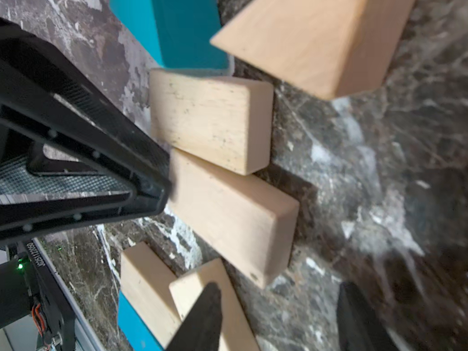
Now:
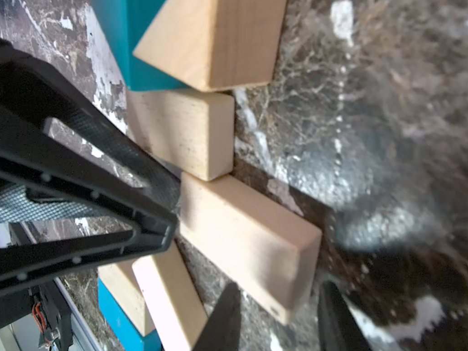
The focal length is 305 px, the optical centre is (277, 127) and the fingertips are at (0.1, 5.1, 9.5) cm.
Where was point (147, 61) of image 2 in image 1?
[232, 52]
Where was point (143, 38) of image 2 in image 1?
[230, 24]
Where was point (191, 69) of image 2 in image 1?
[311, 69]
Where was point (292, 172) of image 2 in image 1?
[414, 201]
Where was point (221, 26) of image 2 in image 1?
[366, 16]
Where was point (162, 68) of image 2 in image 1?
[256, 62]
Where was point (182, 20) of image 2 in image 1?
[306, 5]
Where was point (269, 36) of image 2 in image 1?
[395, 29]
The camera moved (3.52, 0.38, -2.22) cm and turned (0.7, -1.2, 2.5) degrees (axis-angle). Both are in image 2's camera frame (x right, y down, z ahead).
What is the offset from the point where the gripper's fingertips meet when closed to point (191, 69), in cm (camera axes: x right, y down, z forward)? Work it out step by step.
In image 1: (311, 69)
Lens distortion: small
Corrected for the turn = (311, 69) rotated by (-0.7, 1.2, -2.5) degrees = (315, 71)
Shift in x = 315 - 191 = 124 px
Pixels from centre = 315 - 277 = 38 px
Depth = (focal length * move right - pixels from centre * move ahead) / shift = (305 * 3.52 - 38 * (-2.22)) / 124 = (1073.6 - (-84.36)) / 124 = 1157.96 / 124 = 9.3 cm
Right of the camera ≈ -2.6 cm
Down from the camera ≈ -1.6 cm
Offset = (right, down, depth) - fingertips = (-2.6, -1.6, 9.3) - (0.1, 5.1, 9.5) = (-2.7, -6.7, -0.2) cm
If I closed now, would that point be between the fingertips? no
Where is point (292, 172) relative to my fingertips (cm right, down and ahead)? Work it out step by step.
In image 1: (414, 201)
Lens distortion: small
Corrected for the turn = (414, 201) rotated by (-0.7, 1.2, -2.5) degrees = (425, 199)
Shift in x = 425 - 292 = 133 px
Pixels from centre = 425 - 277 = 148 px
Depth = (focal length * move right - pixels from centre * move ahead) / shift = (305 * 3.52 - 148 * (-2.22)) / 133 = (1073.6 - (-328.56)) / 133 = 1402.16 / 133 = 10.5 cm
Right of the camera = (x - centre x) * depth / focal length = (292 - 277) * 10.5 / 305 = 0.5 cm
Down from the camera = (y - centre y) * depth / focal length = (172 - 127) * 10.5 / 305 = 1.5 cm
Offset = (right, down, depth) - fingertips = (0.5, 1.5, 10.5) - (0.1, 5.1, 9.5) = (0.4, -3.6, 1.0) cm
If I closed now, would that point be between the fingertips? no
